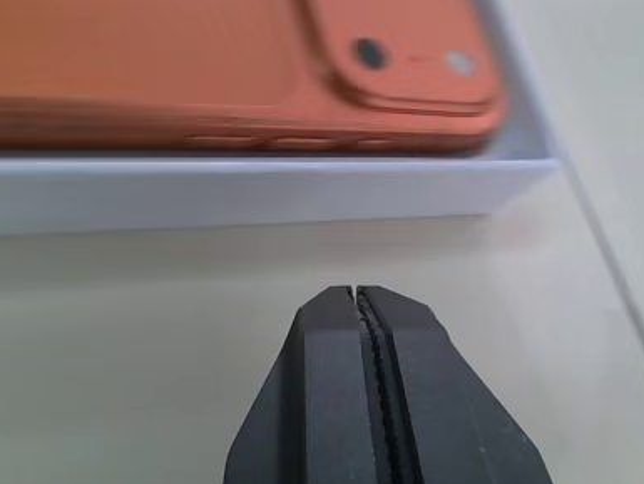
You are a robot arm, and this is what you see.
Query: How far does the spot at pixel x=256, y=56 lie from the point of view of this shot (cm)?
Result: 13.3 centimeters
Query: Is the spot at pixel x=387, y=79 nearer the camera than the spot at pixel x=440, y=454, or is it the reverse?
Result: the spot at pixel x=440, y=454
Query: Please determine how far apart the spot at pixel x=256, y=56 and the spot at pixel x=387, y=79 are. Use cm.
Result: 3.0 centimeters
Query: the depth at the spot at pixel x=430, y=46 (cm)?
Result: 15.9 centimeters
